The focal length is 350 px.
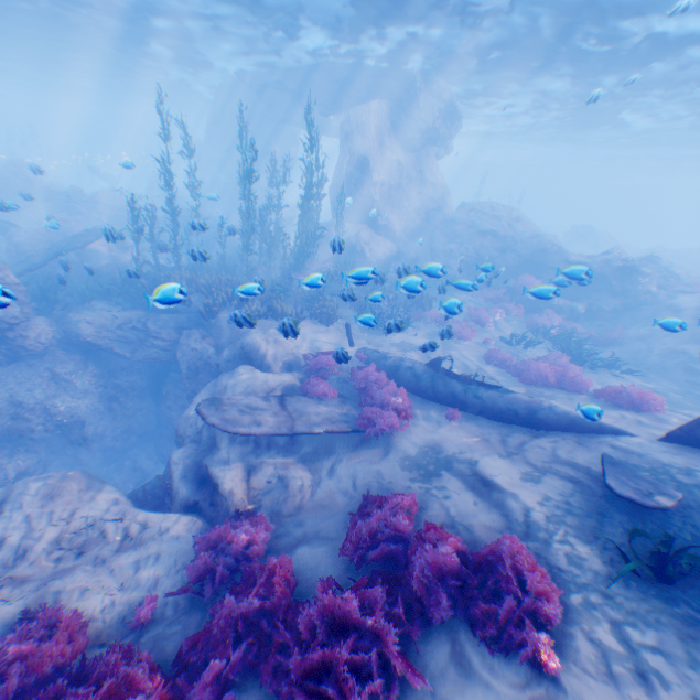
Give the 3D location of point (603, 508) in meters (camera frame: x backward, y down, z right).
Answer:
(-5.42, 2.43, 3.89)

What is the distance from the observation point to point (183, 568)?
5.77 metres

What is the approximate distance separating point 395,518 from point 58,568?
18.3 ft

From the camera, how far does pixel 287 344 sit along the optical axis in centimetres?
1211

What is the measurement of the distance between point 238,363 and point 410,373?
5852 millimetres

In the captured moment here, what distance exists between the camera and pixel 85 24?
21.7m

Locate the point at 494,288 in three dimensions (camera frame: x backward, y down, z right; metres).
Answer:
(-19.43, -3.40, 7.95)

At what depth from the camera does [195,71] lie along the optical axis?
2908 centimetres

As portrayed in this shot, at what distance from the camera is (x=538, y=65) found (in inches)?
768

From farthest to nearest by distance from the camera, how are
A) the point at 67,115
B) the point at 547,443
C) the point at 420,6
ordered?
1. the point at 67,115
2. the point at 420,6
3. the point at 547,443

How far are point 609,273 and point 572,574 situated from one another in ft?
61.5

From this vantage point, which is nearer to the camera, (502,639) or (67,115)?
(502,639)

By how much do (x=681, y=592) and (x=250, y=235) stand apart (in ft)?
54.9

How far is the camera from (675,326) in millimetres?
7184

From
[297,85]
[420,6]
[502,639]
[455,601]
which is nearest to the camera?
[502,639]

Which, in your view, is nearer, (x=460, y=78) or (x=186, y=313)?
(x=186, y=313)

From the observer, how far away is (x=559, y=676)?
3.43m

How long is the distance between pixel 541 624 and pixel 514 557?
0.67 m

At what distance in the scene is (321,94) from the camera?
24887 mm

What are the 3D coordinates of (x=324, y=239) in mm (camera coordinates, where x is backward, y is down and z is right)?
(-23157, -7246, -1662)

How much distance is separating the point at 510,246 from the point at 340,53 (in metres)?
15.6

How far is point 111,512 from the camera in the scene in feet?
22.5
